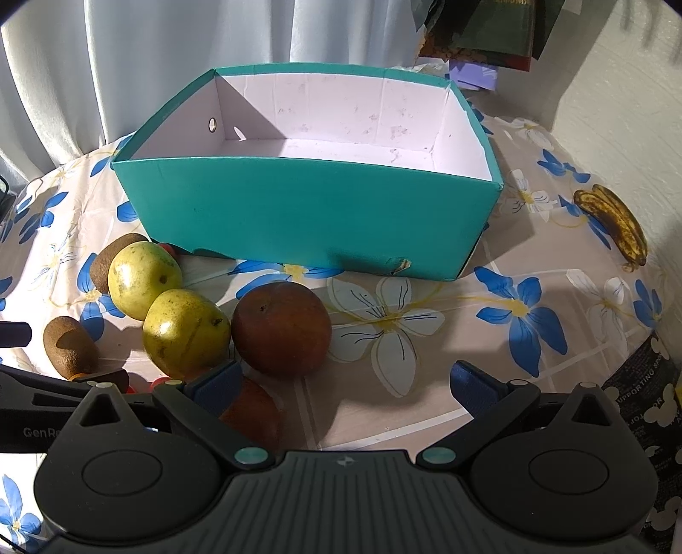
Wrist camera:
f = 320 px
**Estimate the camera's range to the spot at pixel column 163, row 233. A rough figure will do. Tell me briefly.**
25 cm or so.

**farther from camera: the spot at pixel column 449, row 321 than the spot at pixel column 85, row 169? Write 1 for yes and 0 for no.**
0

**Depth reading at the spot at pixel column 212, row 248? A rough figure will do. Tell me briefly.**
The spot at pixel column 212, row 248 sits about 26 cm away.

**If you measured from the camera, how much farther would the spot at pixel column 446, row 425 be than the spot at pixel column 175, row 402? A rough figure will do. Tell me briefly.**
The spot at pixel column 446, row 425 is 13 cm farther back.

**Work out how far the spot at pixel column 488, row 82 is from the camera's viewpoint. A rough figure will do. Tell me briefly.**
Approximately 37 cm.

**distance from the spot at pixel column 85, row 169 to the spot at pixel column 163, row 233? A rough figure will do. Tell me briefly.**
Estimated: 32 cm.

